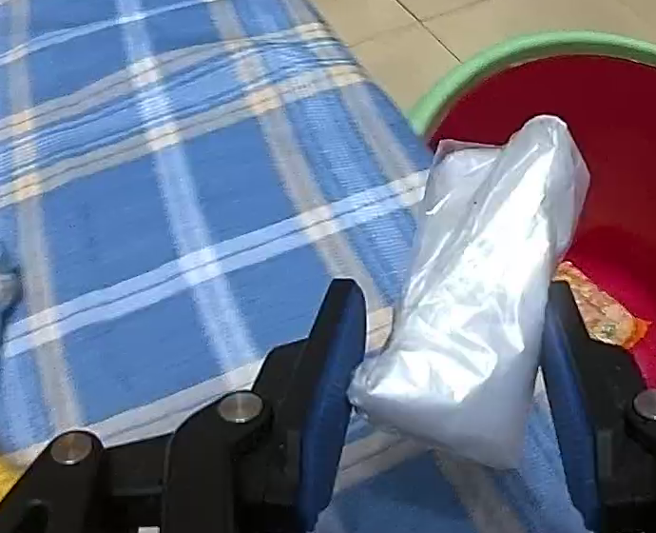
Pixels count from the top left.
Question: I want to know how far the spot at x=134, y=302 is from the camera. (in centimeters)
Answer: 20.6 cm

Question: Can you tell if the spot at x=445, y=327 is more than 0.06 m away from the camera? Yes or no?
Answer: yes

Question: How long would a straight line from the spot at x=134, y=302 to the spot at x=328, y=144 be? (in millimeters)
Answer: 101 mm

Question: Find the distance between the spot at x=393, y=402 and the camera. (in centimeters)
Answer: 10.2 cm

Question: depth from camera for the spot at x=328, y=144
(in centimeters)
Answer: 23.8 cm

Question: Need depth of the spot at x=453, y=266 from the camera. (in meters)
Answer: 0.108 m

